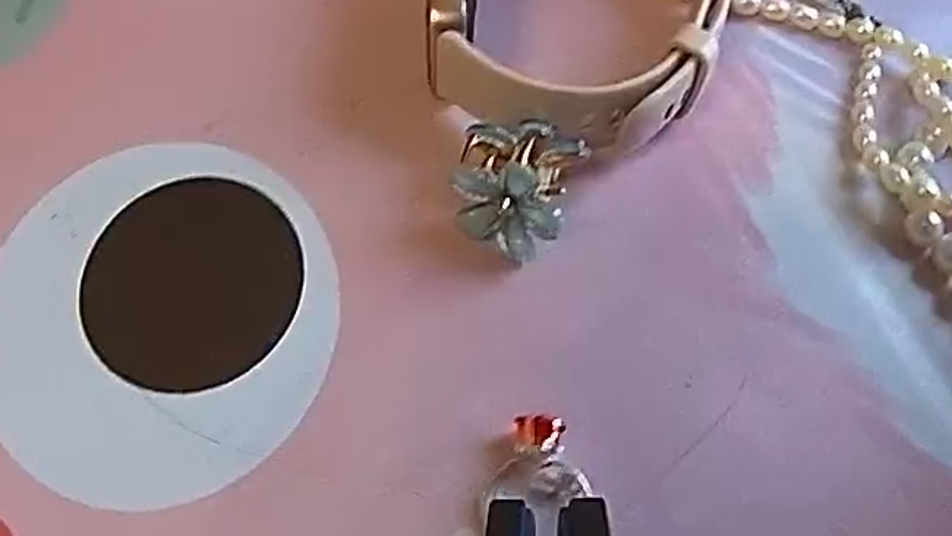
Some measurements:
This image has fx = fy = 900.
Determine the physical width of the flower charm located at (x=510, y=172). Measure in centimeters.

1.8 cm

i need the depth for the flower charm located at (x=510, y=172)
(1) 14.5 cm
(2) 7.6 cm

1

